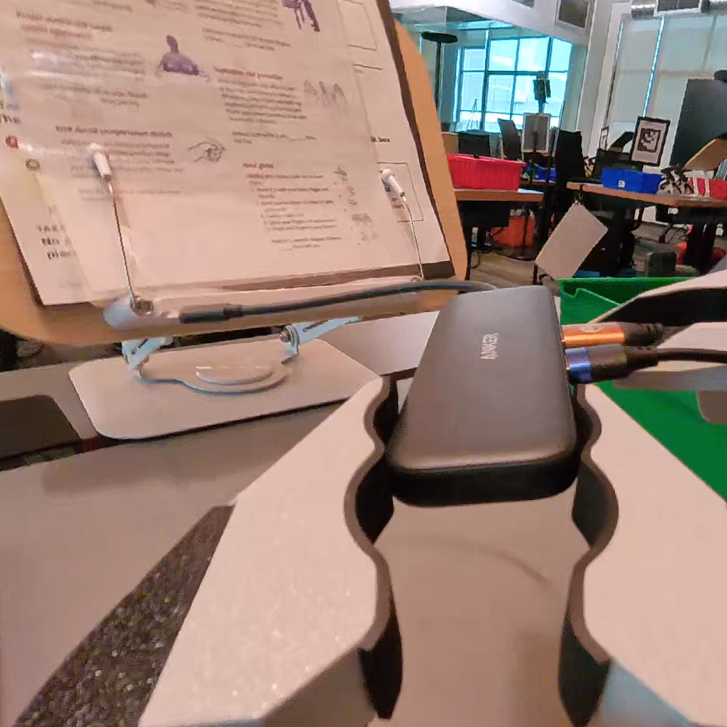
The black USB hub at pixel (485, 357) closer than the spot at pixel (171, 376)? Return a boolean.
True

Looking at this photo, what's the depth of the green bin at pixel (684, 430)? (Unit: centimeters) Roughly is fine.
Around 38 cm.

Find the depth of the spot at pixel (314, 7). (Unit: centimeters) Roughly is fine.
Maybe 47 cm.

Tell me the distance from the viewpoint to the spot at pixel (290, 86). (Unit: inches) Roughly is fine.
The depth is 18 in.

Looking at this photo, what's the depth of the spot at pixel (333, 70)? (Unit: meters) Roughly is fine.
About 0.47 m from the camera.

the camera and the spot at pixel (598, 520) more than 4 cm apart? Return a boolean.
True

